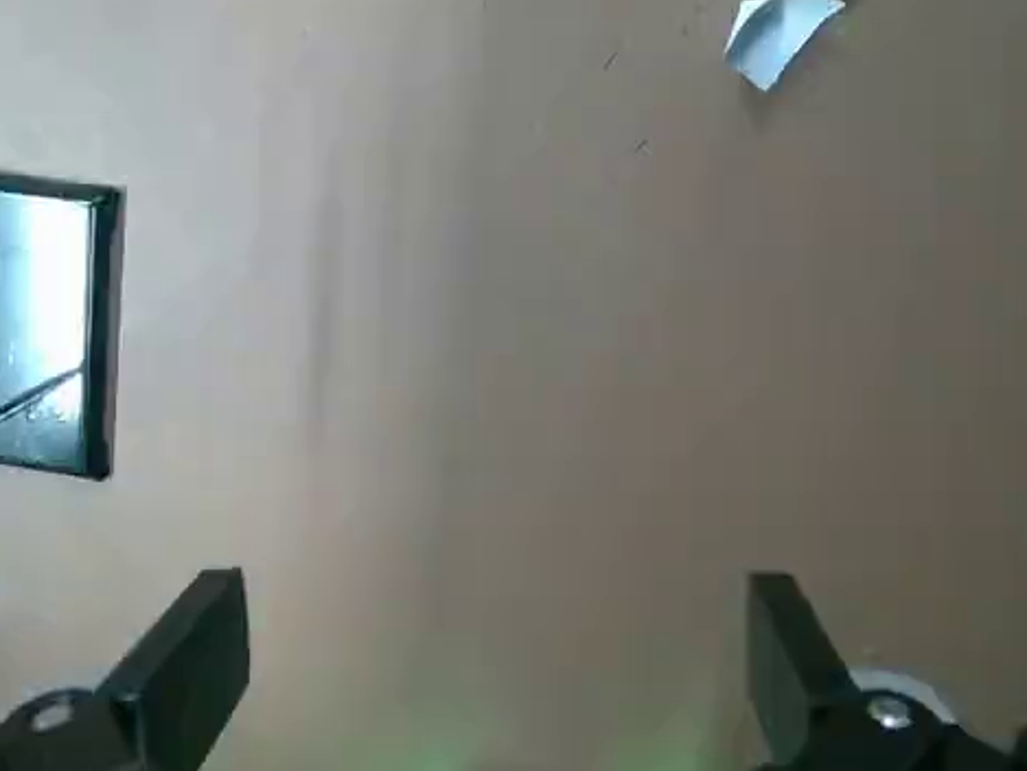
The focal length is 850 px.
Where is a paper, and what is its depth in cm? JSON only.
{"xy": [778, 22], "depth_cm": 52.3}
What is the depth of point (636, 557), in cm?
60.8
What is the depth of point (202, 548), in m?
0.61
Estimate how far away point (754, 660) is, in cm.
13.3
